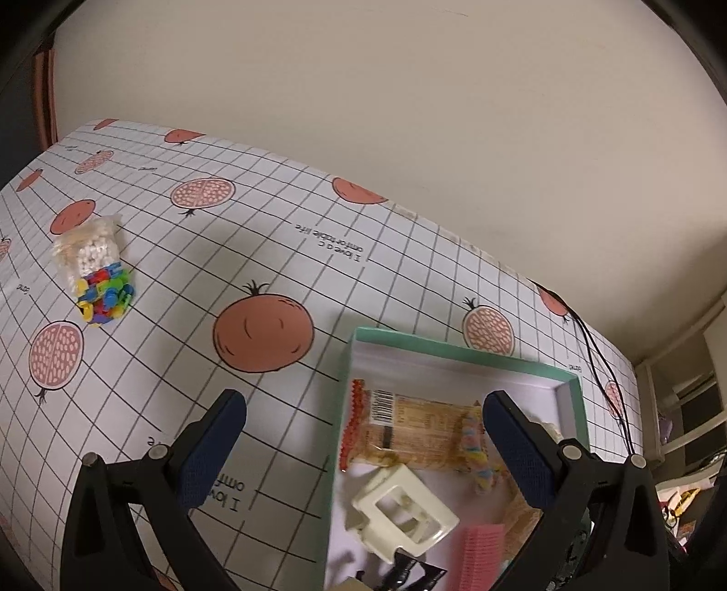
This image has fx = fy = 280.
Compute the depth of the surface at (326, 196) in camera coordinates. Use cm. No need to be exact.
approx. 30 centimeters
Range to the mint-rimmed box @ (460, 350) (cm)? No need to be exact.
approx. 19 centimeters
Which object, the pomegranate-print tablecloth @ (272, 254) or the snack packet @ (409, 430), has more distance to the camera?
the pomegranate-print tablecloth
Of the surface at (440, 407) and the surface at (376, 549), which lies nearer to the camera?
the surface at (376, 549)
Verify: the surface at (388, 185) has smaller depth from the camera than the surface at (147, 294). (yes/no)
no
